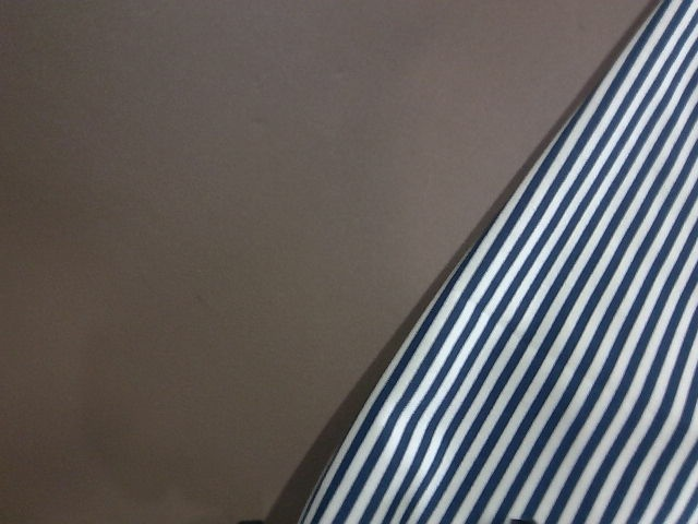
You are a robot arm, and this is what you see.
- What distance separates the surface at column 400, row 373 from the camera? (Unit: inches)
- 6.3 inches.
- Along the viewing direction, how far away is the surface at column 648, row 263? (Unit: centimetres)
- 16.9 centimetres.
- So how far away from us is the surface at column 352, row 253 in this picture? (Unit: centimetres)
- 17.3 centimetres.
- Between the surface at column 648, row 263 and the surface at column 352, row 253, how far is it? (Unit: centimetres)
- 9.9 centimetres.
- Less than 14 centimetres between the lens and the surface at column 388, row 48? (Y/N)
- N.
